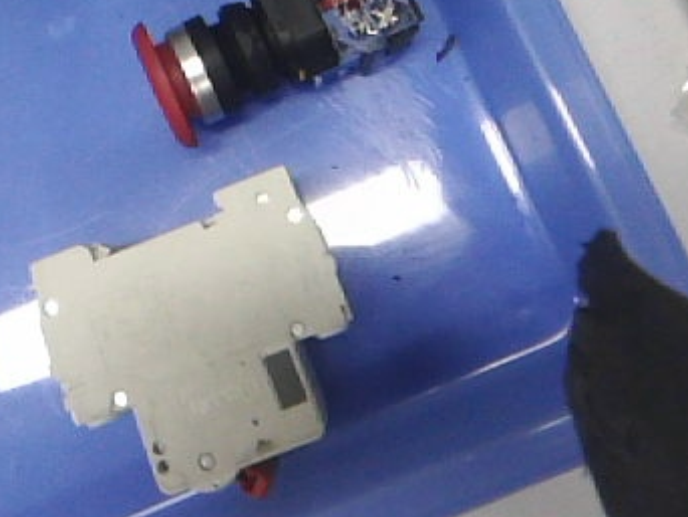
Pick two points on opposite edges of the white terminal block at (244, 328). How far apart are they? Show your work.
Real size: about 7.6 cm
Endpoints: (65, 400), (344, 289)
Apparent size = sqrt((344 - 65)^2 + (400 - 289)^2) = 300 px
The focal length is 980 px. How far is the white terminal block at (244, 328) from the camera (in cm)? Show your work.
Distance = focal length * real size / apparent size = 980 * 7.6 / 300 = 24.8 cm
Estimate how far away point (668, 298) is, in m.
0.093
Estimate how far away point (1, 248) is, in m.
0.296
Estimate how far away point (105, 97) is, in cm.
30.0
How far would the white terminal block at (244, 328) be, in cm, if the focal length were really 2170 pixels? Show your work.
Distance = focal length * real size / apparent size = 2170 * 7.6 / 300 = 55.0 cm
